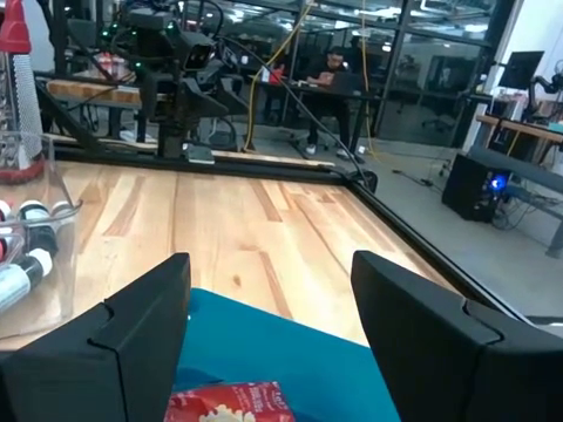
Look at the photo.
<question>The spot at [121, 231] — depth?
A. 22.7 centimeters
B. 47.1 centimeters
C. 10.9 centimeters</question>
<answer>B</answer>
<question>Which lies at the greater depth: the spot at [319, 251] or the spot at [87, 148]?
A. the spot at [319, 251]
B. the spot at [87, 148]</question>
<answer>B</answer>
<question>Judging from the image, how far is the spot at [319, 251] from the spot at [506, 160]?
A. 231.2 centimeters
B. 518.6 centimeters
C. 346.3 centimeters
D. 776.7 centimeters</question>
<answer>C</answer>
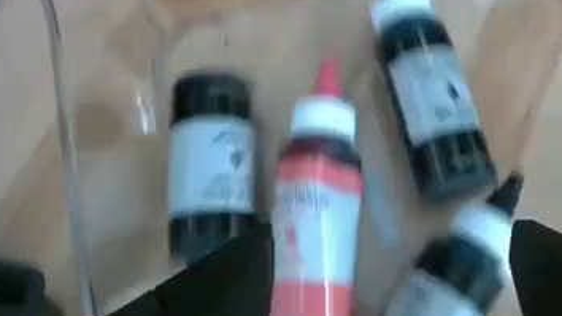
<question>The spot at [251, 24] — depth?
A. 15.2 centimeters
B. 27.0 centimeters</question>
<answer>B</answer>
<question>Which lies at the greater depth: the spot at [367, 81] or the spot at [451, 51]?
A. the spot at [367, 81]
B. the spot at [451, 51]</question>
<answer>A</answer>
<question>Judging from the image, how far is the spot at [213, 240] from the spot at [451, 51]?
A. 12.7 centimeters
B. 18.9 centimeters</question>
<answer>A</answer>
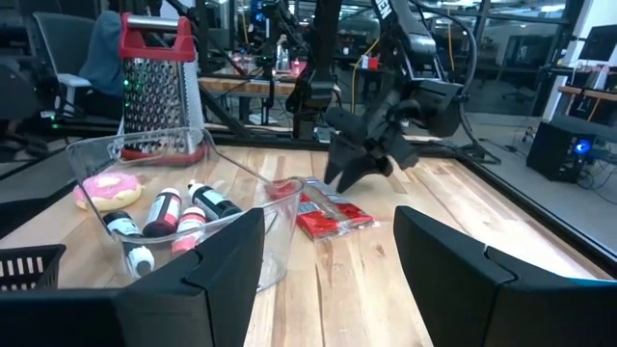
<question>The spot at [418, 195] — depth?
A. 55.1 centimeters
B. 88.2 centimeters</question>
<answer>A</answer>
<question>Which lies at the greater depth: the spot at [306, 106] or the spot at [549, 169]?
A. the spot at [306, 106]
B. the spot at [549, 169]</question>
<answer>B</answer>
<question>Judging from the image, how far is the spot at [595, 153] from the spot at [549, 169]?
A. 53.8 centimeters
B. 37.9 centimeters
C. 76.5 centimeters</question>
<answer>B</answer>
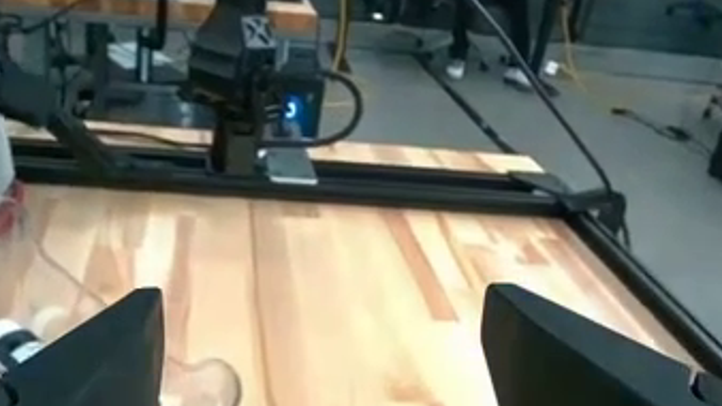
<question>The spot at [633, 199] — depth?
A. 639.5 centimeters
B. 310.3 centimeters
C. 150.6 centimeters
D. 73.1 centimeters</question>
<answer>B</answer>
<question>Which lies at the greater depth: the spot at [16, 77] or the spot at [137, 144]?
A. the spot at [16, 77]
B. the spot at [137, 144]</question>
<answer>B</answer>
<question>Judging from the image, how far is the spot at [718, 43] from the spot at [633, 199]?
A. 271.8 centimeters
B. 141.6 centimeters
C. 521.8 centimeters</question>
<answer>A</answer>
